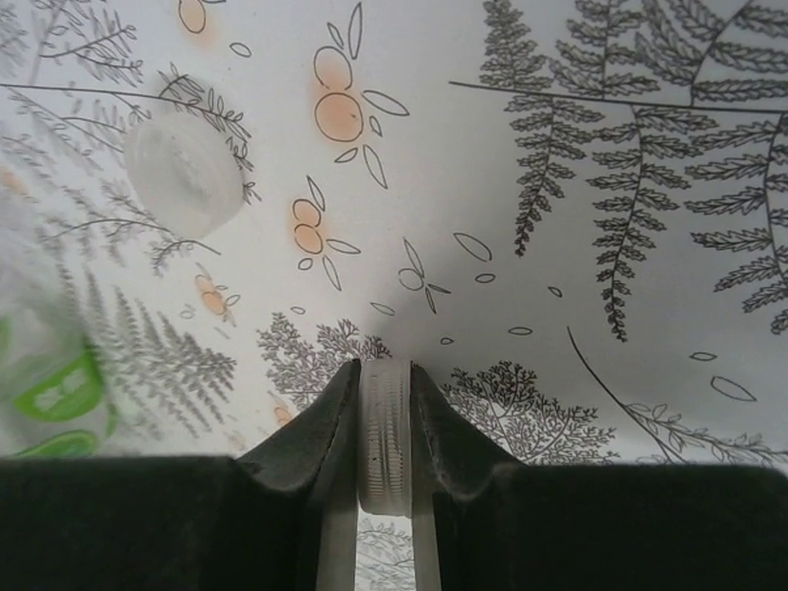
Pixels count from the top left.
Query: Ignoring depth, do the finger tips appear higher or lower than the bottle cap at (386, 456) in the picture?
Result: higher
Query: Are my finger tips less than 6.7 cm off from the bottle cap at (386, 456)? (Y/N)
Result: Y
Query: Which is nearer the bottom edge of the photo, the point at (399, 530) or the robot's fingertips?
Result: the point at (399, 530)
